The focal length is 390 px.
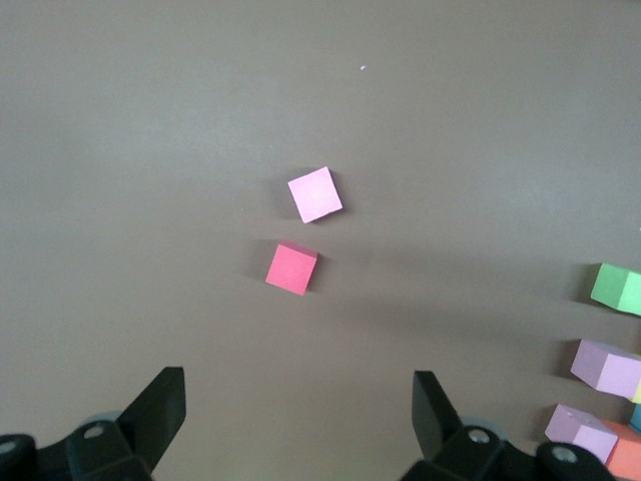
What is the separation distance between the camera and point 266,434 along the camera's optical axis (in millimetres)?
667

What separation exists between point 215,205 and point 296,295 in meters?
0.19

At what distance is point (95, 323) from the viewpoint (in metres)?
0.64

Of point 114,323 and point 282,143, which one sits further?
point 114,323

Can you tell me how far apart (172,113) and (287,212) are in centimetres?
23.3

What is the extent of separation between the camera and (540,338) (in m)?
0.64

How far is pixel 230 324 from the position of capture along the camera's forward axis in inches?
25.19

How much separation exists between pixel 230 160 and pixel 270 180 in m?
0.07

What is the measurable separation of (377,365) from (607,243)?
41.8cm

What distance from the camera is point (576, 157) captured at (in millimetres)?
596

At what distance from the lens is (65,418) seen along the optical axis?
2.190 ft

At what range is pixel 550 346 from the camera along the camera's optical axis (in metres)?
0.64

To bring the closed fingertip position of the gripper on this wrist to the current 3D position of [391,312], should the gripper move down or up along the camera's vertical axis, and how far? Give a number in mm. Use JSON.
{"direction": "down", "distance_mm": 47}

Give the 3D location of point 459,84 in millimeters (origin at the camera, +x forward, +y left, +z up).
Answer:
(583, -205, 242)

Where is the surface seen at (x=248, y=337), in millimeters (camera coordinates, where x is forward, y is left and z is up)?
(643, 124, -153)

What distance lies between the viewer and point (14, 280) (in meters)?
0.63

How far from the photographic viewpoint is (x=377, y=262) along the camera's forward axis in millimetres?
622

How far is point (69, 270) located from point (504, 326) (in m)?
0.72

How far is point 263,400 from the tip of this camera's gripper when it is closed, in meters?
0.54

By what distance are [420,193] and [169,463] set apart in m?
0.63

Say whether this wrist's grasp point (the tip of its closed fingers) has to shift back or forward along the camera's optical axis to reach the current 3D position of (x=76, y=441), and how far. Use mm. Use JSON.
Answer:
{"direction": "back", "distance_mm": 61}

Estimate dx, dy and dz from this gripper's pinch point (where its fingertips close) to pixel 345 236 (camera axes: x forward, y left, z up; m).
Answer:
(0.453, -0.044, 0.075)

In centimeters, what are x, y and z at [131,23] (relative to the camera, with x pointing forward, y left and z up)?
(57.7, 28.8, 33.2)
